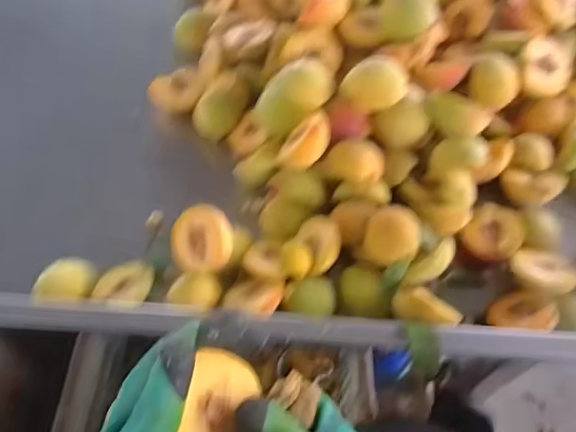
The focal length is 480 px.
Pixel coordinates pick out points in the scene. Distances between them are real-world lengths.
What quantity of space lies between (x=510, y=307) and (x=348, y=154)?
22.6 centimetres

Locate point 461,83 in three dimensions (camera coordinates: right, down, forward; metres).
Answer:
(0.213, -0.162, 0.593)

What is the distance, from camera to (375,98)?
0.534 meters

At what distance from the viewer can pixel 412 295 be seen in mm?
461

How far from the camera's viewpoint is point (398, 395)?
79.9 cm

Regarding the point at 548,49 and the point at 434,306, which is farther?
the point at 548,49

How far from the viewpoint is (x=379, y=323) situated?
439 millimetres

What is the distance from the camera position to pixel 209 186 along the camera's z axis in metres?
0.638

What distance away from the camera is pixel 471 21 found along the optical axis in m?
0.645

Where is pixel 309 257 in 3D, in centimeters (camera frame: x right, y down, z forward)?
(2.2, 4.1, 48.6)

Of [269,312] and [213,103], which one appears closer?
[269,312]

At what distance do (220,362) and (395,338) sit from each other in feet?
0.597

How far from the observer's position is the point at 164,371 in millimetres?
275

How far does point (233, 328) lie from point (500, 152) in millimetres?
394

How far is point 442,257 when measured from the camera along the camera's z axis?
0.482 metres

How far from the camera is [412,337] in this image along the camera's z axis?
1.416 feet

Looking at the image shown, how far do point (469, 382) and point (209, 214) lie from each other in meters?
0.464

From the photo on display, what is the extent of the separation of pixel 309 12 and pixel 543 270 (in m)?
0.406

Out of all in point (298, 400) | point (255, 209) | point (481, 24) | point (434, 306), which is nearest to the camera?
point (298, 400)

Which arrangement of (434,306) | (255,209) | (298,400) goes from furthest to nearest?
1. (255,209)
2. (434,306)
3. (298,400)

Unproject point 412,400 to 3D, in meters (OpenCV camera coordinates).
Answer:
(0.203, 0.303, 0.792)

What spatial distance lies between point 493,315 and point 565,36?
409 mm

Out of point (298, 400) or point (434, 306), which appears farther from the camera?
point (434, 306)
